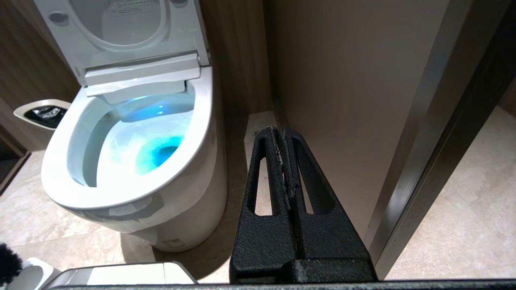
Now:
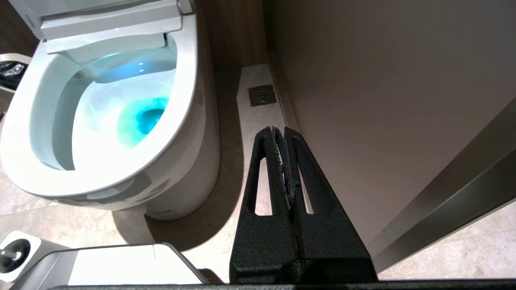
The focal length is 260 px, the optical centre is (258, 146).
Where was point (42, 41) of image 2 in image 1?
[83, 87]
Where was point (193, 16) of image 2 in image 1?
[210, 67]
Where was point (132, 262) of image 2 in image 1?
[142, 279]
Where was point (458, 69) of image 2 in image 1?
[392, 84]
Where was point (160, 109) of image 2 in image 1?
[174, 146]
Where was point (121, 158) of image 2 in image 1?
[144, 178]
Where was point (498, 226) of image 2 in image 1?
[500, 260]
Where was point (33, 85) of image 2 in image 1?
[72, 121]
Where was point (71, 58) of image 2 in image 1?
[106, 100]
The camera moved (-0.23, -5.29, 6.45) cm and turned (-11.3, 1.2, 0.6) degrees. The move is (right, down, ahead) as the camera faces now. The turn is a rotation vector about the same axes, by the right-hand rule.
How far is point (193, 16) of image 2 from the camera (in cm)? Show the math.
In image 1: (210, 67)
Lens distortion: small
With the camera's turn undone = (210, 67) rotated by (11.3, -1.2, -0.6) degrees = (199, 7)
Parallax in y = 7 − 16 = -9 px, too small to triangulate
Depth ≈ 62.5 cm
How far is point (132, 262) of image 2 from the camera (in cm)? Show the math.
In image 1: (142, 279)
Lens distortion: small
With the camera's turn undone = (142, 279) rotated by (11.3, -1.2, -0.6) degrees = (146, 222)
Parallax in y = 222 − 262 = -40 px
Pixels from centre = 222 − 146 = 76 px
Depth = (focal length × move down − pixels from centre × move ahead) ÷ parallax = (260 × (-5.29) − 76 × 6.45) ÷ (-40) = (-1375.4 − 490.2) ÷ (-40) = -1865.6 ÷ (-40) = 46.6 cm
